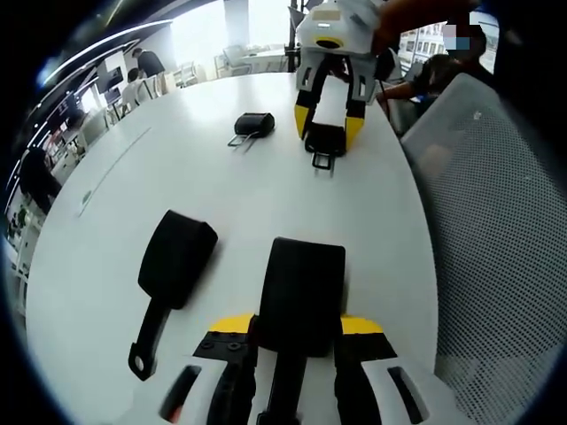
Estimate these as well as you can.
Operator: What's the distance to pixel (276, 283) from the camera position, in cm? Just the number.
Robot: 10.9
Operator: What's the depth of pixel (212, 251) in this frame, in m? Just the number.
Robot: 0.149
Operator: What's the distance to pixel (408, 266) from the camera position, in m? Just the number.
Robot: 0.141
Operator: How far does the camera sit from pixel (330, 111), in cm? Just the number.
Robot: 29.9
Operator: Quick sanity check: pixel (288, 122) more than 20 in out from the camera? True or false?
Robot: False.
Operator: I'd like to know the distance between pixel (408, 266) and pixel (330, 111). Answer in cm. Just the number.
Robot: 30.0
